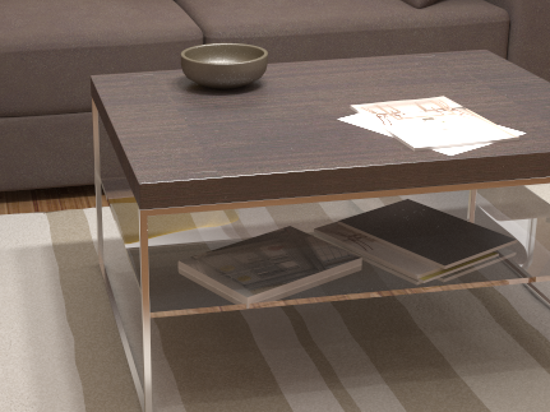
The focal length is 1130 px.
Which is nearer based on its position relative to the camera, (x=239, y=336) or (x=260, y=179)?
(x=260, y=179)

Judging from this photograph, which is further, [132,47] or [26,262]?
[132,47]

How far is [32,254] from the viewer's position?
3.23 metres

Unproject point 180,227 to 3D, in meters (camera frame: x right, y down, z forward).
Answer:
(-0.23, 0.05, 2.75)

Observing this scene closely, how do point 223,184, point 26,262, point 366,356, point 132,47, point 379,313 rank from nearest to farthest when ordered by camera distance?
point 223,184 < point 366,356 < point 379,313 < point 26,262 < point 132,47

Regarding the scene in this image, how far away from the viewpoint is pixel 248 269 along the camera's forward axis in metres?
2.50

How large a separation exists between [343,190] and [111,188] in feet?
2.91

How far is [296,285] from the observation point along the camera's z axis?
8.05 ft

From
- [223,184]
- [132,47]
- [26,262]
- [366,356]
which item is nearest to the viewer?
[223,184]

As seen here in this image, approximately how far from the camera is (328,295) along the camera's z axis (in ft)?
7.95

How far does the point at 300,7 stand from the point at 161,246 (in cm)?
141

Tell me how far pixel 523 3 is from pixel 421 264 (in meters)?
1.58

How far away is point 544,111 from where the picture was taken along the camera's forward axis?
268cm

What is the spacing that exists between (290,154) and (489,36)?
1.66 meters

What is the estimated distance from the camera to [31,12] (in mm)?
3637

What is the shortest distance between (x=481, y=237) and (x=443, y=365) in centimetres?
31

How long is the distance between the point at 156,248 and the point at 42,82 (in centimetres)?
107

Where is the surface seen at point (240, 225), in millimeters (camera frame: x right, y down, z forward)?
(-85, 47, 2775)

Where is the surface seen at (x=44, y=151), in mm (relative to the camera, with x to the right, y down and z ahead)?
(-737, -176, 3563)

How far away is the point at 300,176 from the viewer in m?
2.29

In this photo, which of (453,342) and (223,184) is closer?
(223,184)

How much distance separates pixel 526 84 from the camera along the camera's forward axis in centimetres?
290

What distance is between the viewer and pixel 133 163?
2.31 m
